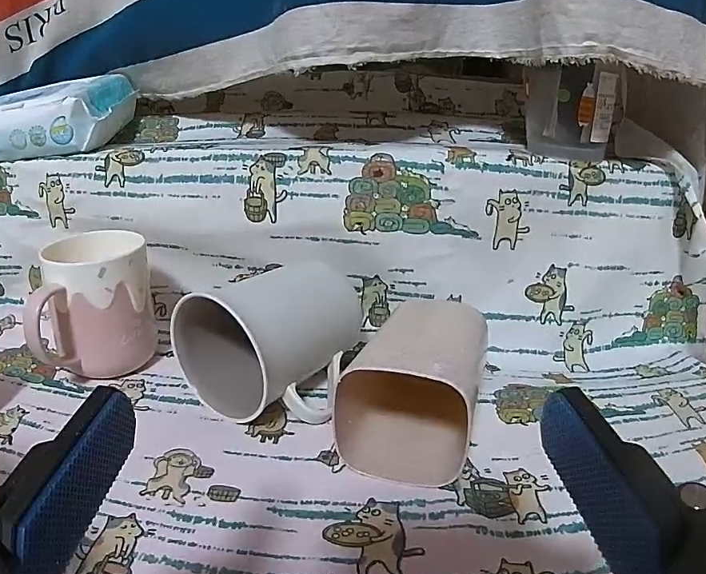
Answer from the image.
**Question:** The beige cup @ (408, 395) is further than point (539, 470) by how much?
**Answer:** about 4.4 cm

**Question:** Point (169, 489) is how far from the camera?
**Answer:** about 23.2 cm

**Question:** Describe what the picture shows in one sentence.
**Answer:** Between the two blue-padded jaws of a gripper, a pink and cream mug stands upright beside a white mug and a beige-pink cup lying on their sides, all on a cloth printed with cartoon cats.

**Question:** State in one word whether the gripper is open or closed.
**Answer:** Open

